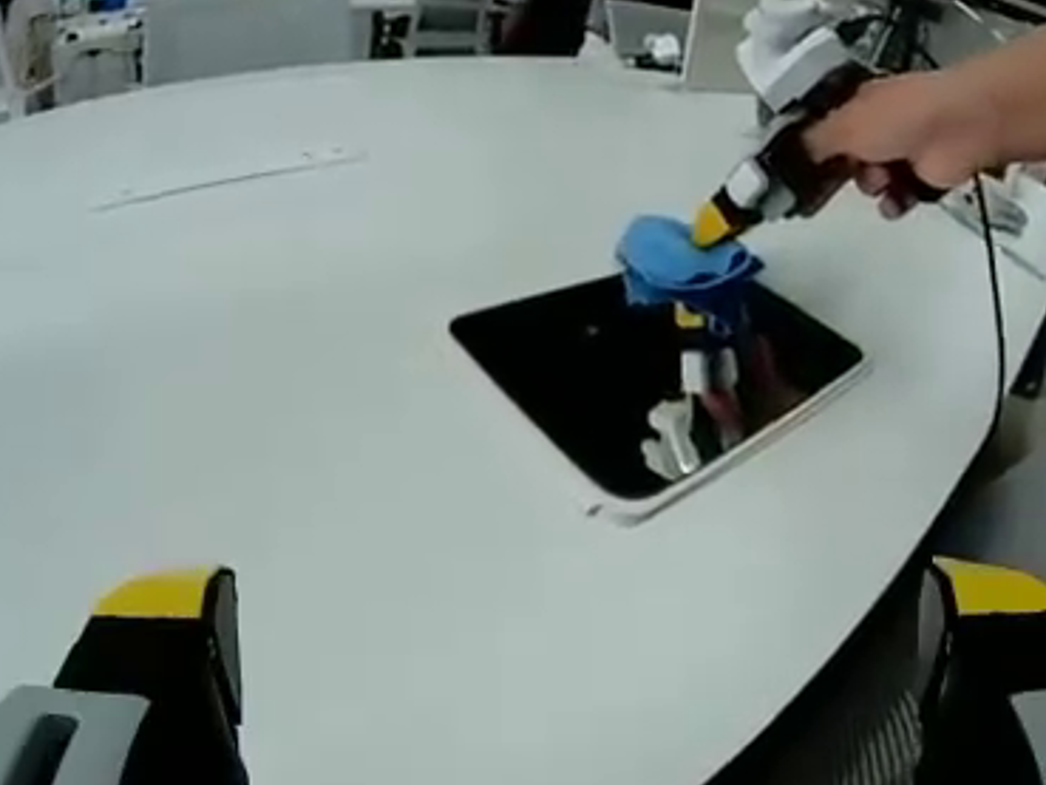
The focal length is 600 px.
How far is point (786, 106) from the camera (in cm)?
34.1
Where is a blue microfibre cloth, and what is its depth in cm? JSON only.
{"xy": [670, 267], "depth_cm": 41.7}
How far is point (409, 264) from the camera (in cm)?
42.4
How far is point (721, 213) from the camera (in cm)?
41.0
